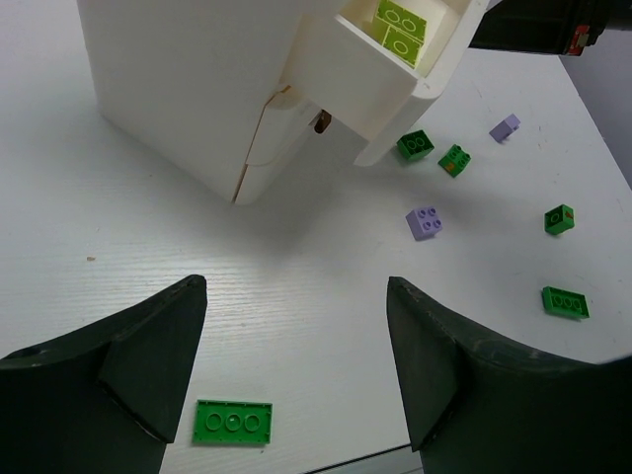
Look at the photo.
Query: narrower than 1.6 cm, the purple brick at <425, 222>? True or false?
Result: False.
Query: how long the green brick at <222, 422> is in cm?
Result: ~6.3 cm.
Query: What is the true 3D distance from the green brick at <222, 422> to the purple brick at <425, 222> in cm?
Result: ~30.7 cm.
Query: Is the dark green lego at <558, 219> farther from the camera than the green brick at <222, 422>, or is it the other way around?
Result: The dark green lego.
